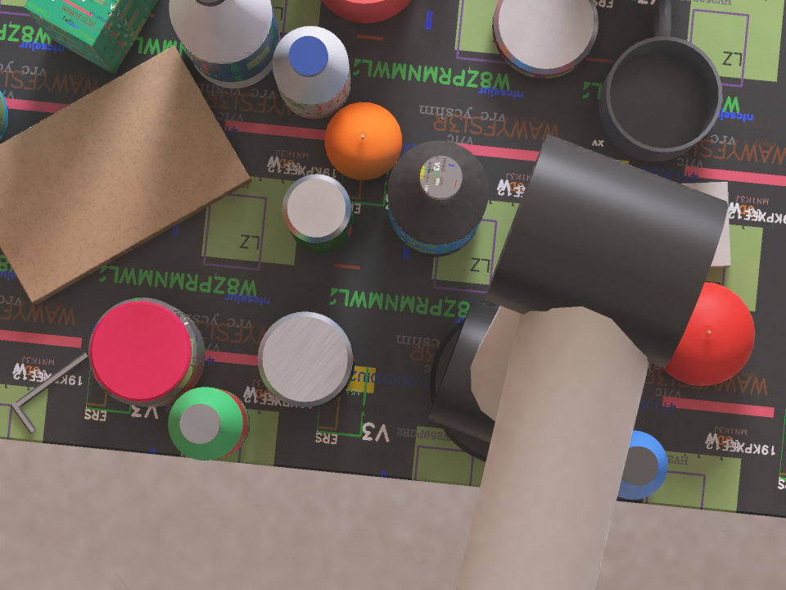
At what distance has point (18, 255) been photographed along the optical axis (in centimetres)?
215.9

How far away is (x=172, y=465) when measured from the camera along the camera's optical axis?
3.100m

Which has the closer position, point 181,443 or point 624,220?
point 624,220

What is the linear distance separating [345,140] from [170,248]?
0.175 m

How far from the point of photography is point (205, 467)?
310.0cm

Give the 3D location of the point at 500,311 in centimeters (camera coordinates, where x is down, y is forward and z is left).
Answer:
(1.1, 175.4, -7.1)

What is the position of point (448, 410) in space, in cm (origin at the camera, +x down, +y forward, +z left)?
(8.8, 205.5, -4.2)

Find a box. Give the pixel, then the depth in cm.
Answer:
[110, 174], 216.2 cm

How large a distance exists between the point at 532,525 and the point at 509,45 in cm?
76.0

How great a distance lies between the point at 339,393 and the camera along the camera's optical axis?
2.100 metres

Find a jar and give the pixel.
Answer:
[146, 352]

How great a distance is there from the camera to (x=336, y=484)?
309.9cm

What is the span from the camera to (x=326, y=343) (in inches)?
81.55

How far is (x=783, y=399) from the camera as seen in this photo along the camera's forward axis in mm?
2179

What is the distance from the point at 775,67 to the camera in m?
2.192

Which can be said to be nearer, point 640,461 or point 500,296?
point 500,296

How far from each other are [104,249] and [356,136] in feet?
0.737

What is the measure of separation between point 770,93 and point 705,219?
2.486 ft

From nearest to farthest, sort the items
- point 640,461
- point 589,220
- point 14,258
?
point 589,220 < point 640,461 < point 14,258
